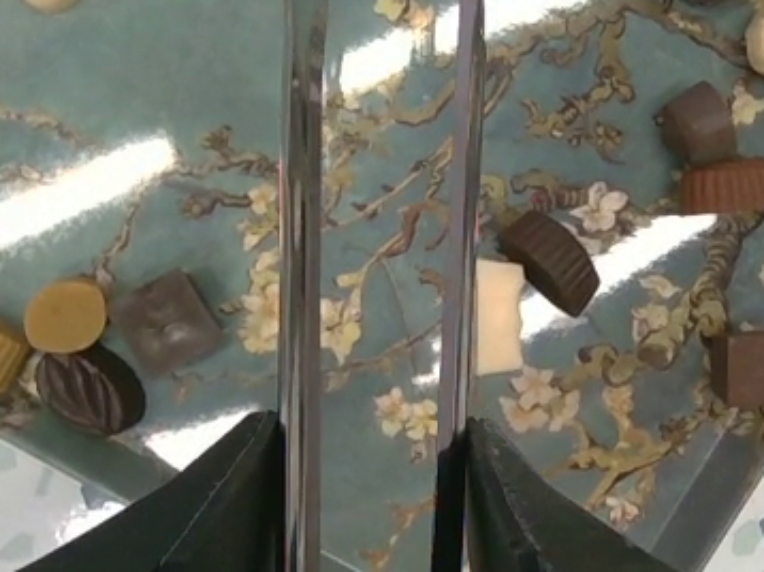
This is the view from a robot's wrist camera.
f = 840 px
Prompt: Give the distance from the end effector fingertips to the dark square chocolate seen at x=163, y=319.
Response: 0.126 meters from the fingertips.

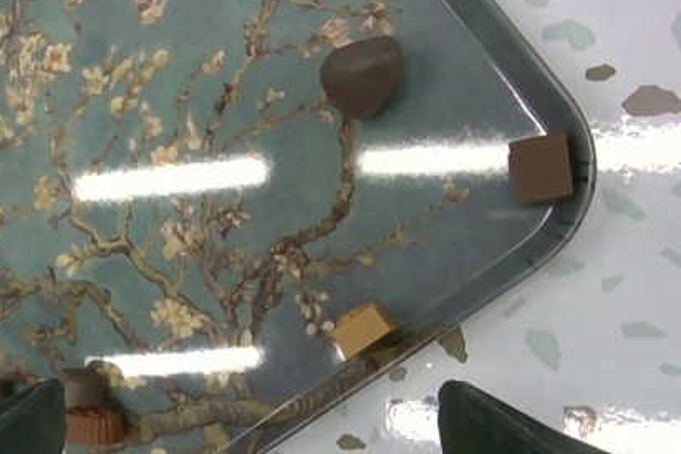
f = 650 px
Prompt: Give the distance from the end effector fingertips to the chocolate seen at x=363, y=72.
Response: 0.160 meters from the fingertips.

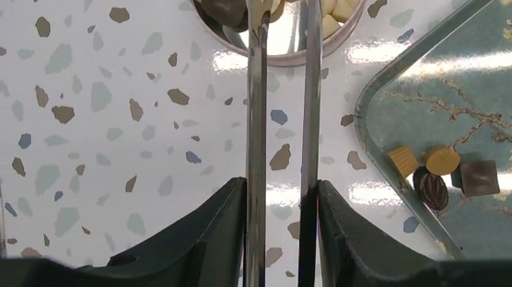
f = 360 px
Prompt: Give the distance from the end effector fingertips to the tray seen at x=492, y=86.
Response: 0.221 meters from the fingertips.

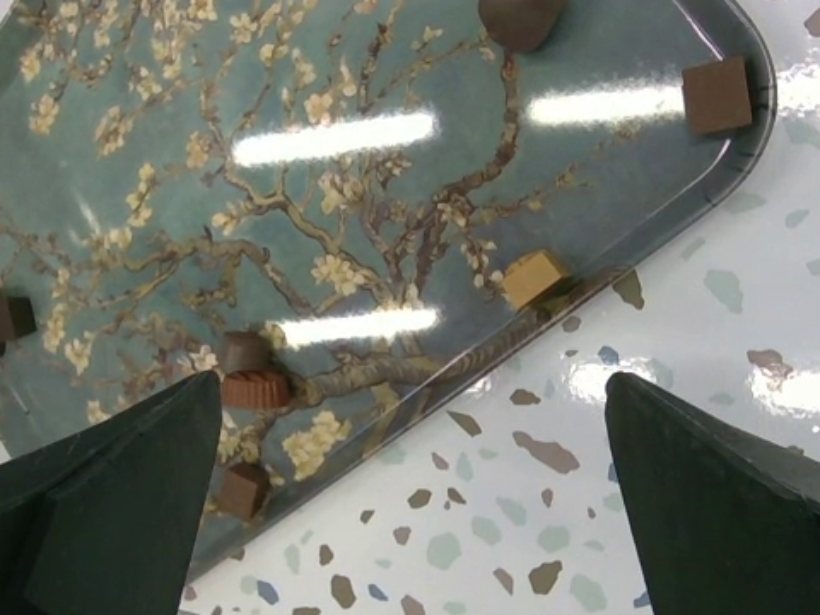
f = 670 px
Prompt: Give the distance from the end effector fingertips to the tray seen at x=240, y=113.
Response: 0.226 meters from the fingertips.

